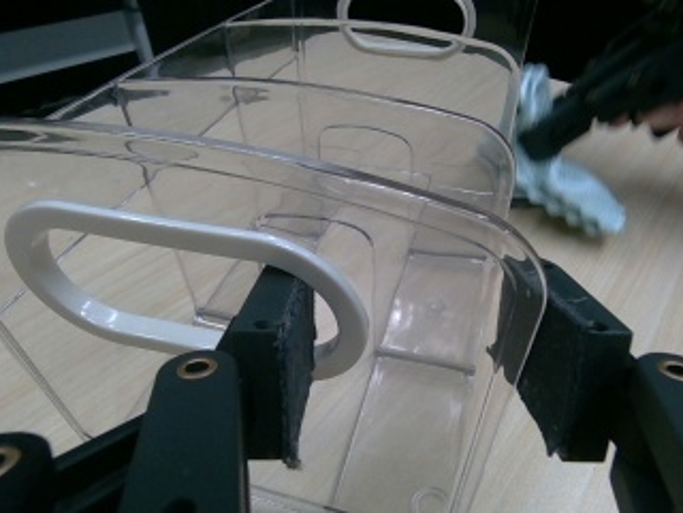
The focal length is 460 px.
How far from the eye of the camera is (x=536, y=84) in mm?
262

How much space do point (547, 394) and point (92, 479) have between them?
0.072 m

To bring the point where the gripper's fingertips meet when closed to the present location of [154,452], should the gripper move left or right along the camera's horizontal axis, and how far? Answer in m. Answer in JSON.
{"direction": "left", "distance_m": 0.037}

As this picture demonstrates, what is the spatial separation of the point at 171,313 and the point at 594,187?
25.7 cm

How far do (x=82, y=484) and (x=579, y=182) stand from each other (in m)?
0.286

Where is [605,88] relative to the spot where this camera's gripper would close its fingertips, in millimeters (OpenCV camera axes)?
(132, -102, 137)

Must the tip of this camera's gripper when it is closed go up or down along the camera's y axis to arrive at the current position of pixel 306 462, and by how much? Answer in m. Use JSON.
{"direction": "down", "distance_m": 0.076}

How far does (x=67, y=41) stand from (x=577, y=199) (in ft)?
6.501

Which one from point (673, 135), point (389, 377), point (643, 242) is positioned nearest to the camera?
point (389, 377)

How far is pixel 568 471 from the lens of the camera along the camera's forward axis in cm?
18.0

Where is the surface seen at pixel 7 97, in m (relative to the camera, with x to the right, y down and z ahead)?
(-1.338, -0.639, 1.926)

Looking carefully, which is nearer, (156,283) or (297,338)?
(297,338)

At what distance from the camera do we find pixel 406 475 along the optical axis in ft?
0.595

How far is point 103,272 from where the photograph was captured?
282mm

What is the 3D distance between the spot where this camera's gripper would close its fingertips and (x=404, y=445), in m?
0.105

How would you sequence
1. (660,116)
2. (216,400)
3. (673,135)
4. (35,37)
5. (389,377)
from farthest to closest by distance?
(35,37) > (673,135) > (660,116) > (389,377) > (216,400)

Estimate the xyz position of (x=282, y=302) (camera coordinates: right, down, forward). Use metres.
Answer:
(-0.010, 0.008, 0.078)

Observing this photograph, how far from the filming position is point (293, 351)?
7.8cm

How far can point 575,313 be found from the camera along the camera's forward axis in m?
0.073

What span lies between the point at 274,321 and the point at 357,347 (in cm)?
2.4

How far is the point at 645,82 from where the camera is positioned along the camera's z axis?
23.7 centimetres

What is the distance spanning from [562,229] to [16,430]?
12.35 inches

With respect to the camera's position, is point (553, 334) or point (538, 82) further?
point (538, 82)

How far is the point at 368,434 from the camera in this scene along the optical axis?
0.639 feet

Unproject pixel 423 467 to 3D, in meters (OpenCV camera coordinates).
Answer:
(0.033, 0.084, 0.184)

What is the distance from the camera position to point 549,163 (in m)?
0.275
